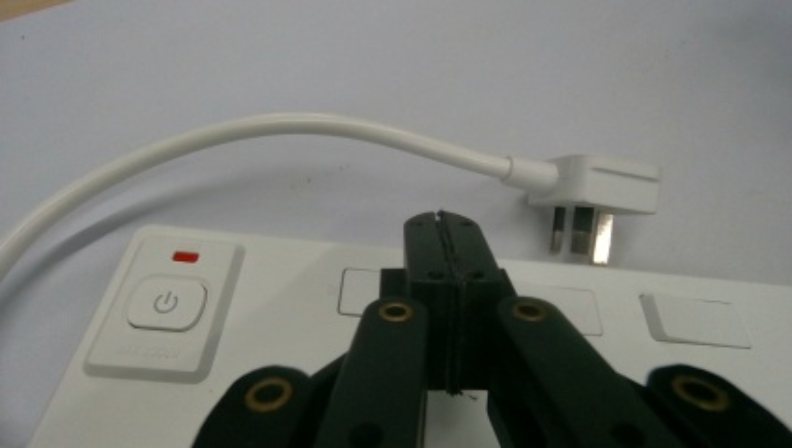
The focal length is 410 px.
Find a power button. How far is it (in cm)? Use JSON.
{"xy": [169, 299], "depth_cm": 10.4}
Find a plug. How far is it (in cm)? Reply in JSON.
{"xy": [604, 185], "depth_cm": 13.1}
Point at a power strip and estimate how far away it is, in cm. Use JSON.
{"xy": [226, 303], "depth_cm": 10.6}
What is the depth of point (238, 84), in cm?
19.0
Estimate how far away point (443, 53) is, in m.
0.22
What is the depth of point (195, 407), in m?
0.09
